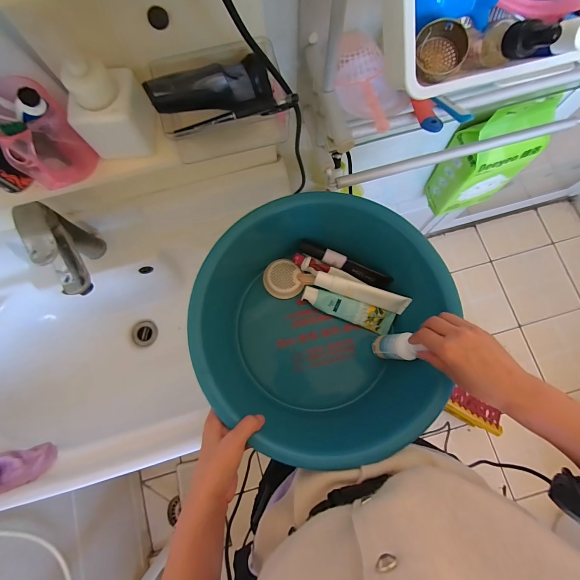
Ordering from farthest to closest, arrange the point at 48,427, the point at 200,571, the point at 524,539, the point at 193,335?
the point at 48,427
the point at 193,335
the point at 200,571
the point at 524,539

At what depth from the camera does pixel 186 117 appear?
40.4 centimetres

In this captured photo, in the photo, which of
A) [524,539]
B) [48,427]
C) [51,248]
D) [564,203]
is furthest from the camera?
[564,203]

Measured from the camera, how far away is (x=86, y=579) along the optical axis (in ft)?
2.948

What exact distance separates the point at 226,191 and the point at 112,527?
1.206 m

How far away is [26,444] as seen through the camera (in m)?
0.593

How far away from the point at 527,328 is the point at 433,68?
1.570 metres

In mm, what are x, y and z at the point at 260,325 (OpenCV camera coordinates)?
(-53, 64, 554)

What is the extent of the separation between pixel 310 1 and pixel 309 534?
1.811 ft

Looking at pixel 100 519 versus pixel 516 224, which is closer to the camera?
pixel 100 519

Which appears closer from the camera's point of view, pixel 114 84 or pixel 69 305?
pixel 114 84

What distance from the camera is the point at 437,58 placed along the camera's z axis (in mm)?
225

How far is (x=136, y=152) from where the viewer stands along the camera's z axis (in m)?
0.372

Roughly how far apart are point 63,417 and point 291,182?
67.1cm

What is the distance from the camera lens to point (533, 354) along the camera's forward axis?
1.385 meters

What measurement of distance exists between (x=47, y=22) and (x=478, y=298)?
160.5 cm

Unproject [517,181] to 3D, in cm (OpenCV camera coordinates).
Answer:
(106.0, -50.8, 143.9)

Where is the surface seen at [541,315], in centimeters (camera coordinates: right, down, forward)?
(115.1, 11.6, 141.4)

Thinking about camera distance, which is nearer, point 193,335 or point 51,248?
point 193,335

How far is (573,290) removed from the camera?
4.735ft

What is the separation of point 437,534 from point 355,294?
0.342m

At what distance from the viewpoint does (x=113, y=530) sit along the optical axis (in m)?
1.058

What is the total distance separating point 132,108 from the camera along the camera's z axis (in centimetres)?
34.2
